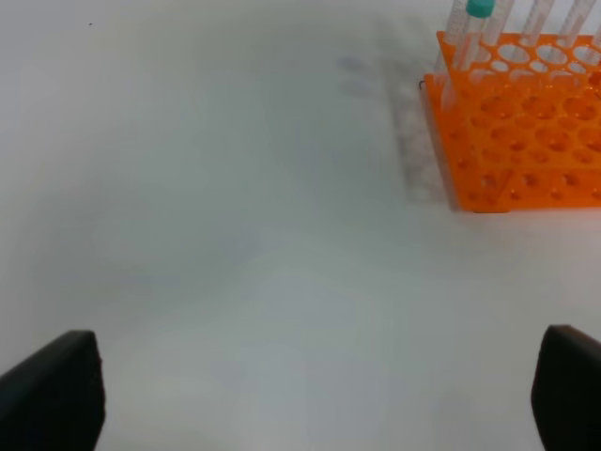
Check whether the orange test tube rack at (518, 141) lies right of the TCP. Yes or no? Yes
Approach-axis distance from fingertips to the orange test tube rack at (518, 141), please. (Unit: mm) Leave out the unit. 316
